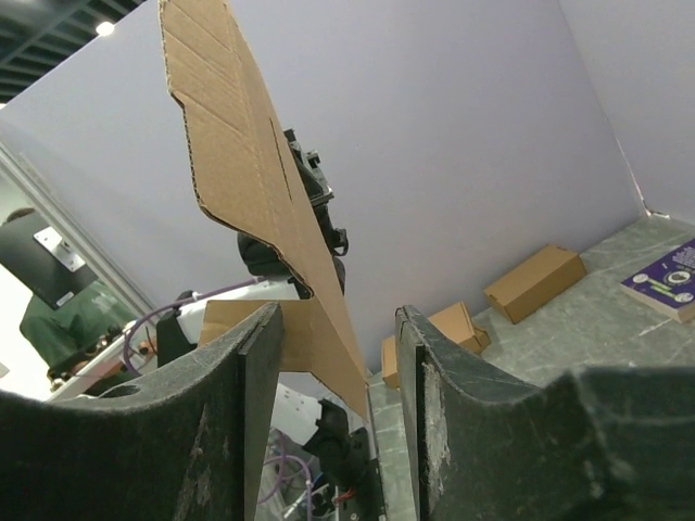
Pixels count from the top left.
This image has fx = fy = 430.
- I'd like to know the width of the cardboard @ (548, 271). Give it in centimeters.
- It measures about 9.8 cm.
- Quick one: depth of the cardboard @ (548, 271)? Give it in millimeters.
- The depth is 848 mm.
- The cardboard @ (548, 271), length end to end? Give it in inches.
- 7.6 in, roughly.
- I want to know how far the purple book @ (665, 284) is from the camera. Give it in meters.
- I'd say 0.699 m.
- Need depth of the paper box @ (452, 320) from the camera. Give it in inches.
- 34.6 in.
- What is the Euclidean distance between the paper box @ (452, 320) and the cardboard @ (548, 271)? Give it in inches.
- Just about 8.5 in.
